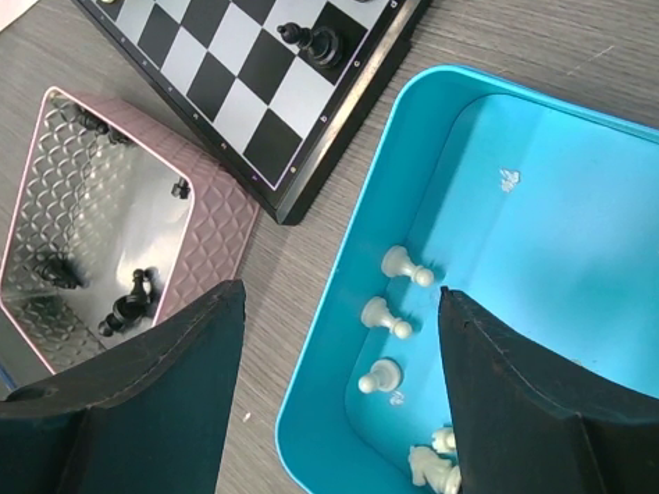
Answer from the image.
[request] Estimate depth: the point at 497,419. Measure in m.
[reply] 0.092 m
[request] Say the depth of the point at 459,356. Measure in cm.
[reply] 12.0 cm
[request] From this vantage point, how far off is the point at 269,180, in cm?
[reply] 29.7 cm
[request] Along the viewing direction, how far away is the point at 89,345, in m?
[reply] 0.408 m
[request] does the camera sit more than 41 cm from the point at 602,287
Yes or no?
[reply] no
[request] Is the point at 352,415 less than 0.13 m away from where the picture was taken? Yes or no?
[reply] no
